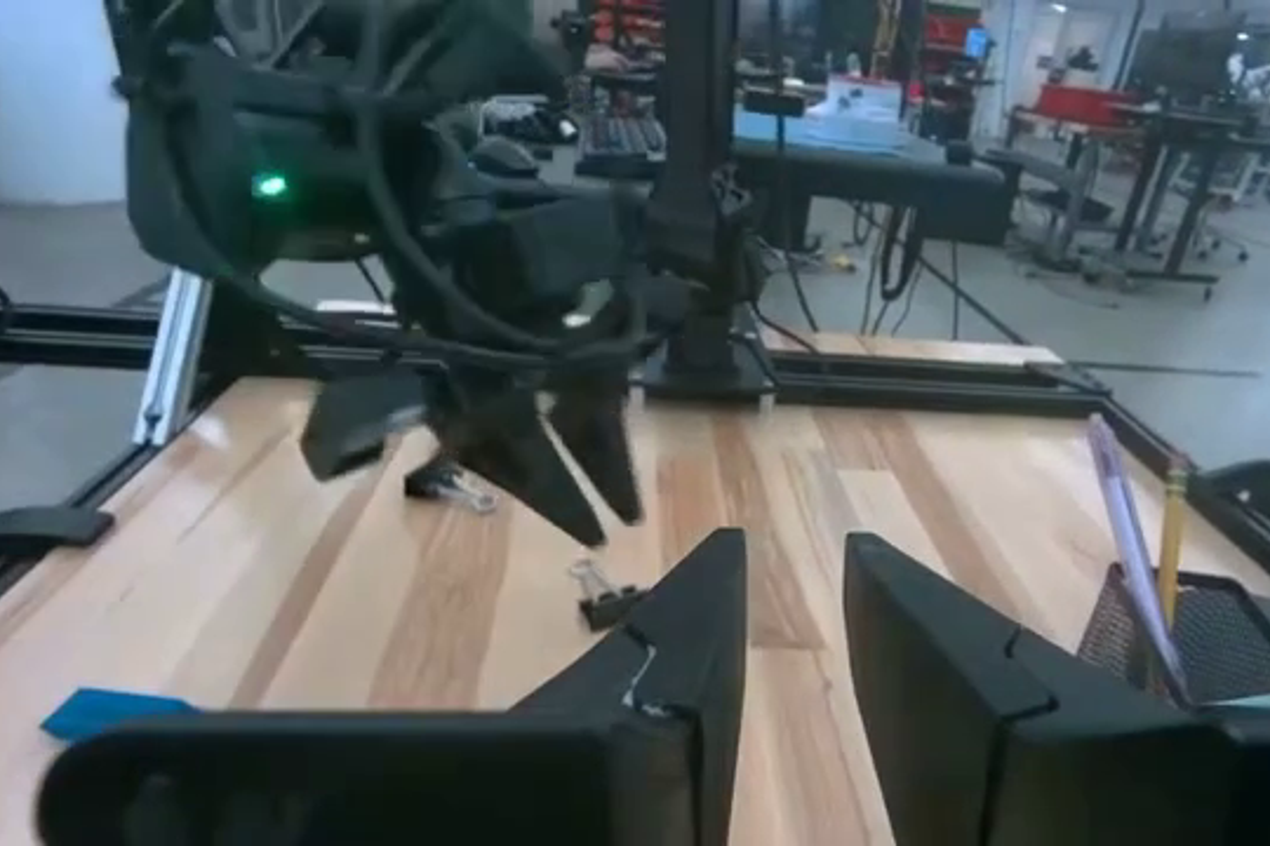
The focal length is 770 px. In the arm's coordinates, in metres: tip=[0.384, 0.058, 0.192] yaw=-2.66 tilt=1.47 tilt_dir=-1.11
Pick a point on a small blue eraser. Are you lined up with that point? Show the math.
Small blue eraser: pixel (76, 715)
Spot straight below the gripper: below the image
Gap right in the image ≈ -0.245 m
Gap up in the image ≈ 0.131 m
Image right, in the arm's axes = (cos(yaw), sin(yaw)) = (cos(-2.66), sin(-2.66)) = (-0.886, -0.463)
Image up, in the arm's axes = (-sin(yaw), cos(yaw)) = (0.463, -0.886)
Move = gap right · image right + gap up · image up = -0.245 · (-0.886, -0.463) + 0.131 · (0.463, -0.886) = (0.278, -0.003) m
Goal = tip + move = (0.384, 0.058) + (0.278, -0.003) = (0.662, 0.055) m
Distance to move = √(0.278² + (-0.003)²) = 0.278 m
Lined up (within 0.02 m)? 0.278 ≥ 0.02, so no
